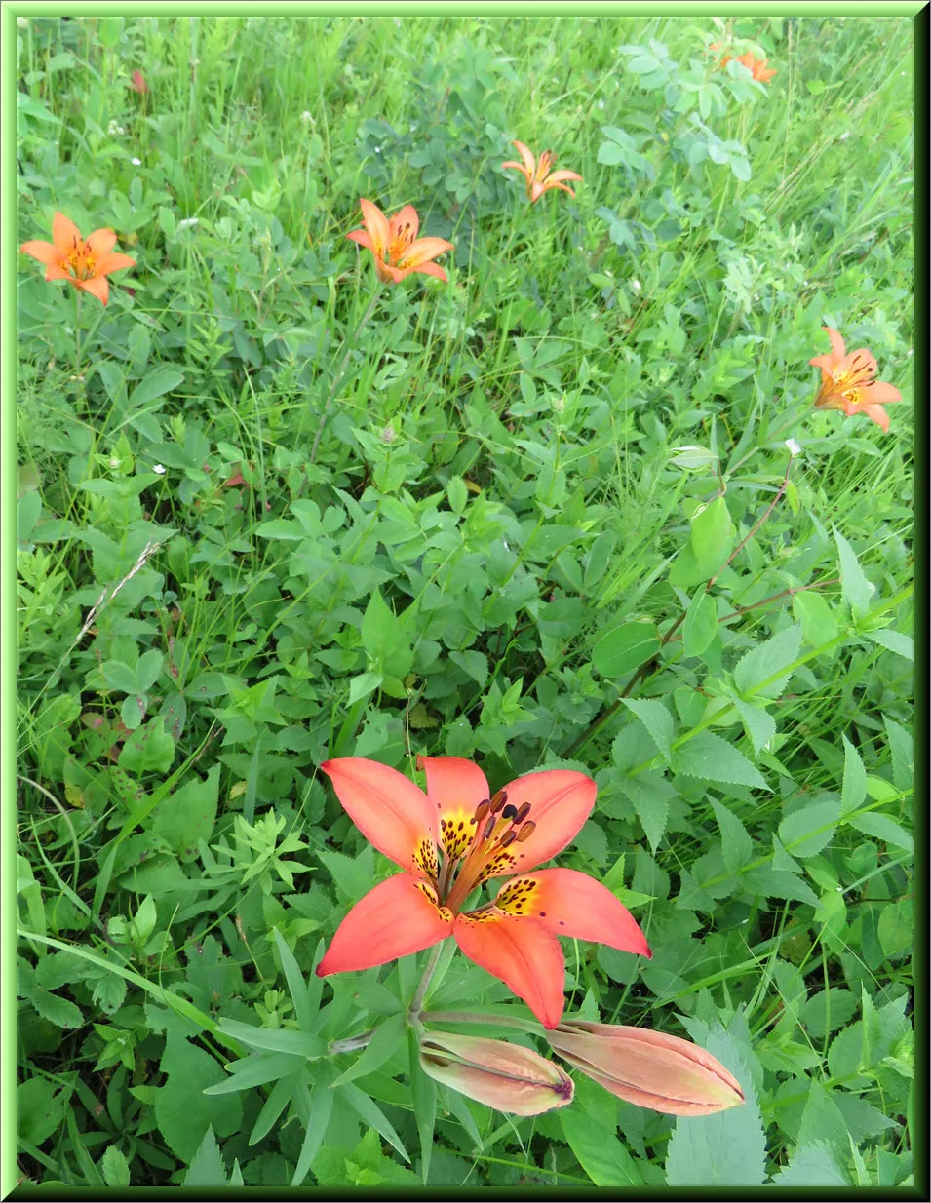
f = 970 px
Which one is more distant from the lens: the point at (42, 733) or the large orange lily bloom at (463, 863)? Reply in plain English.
The point at (42, 733) is further.
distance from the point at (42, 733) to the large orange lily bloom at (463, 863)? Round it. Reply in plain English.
roughly 7 inches
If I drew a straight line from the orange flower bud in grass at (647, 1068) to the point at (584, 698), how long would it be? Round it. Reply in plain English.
roughly 6 inches
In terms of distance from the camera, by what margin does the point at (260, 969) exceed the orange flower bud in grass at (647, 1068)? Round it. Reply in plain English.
3 inches, approximately.
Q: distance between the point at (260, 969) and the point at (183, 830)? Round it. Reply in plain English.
Somewhere around 2 inches.
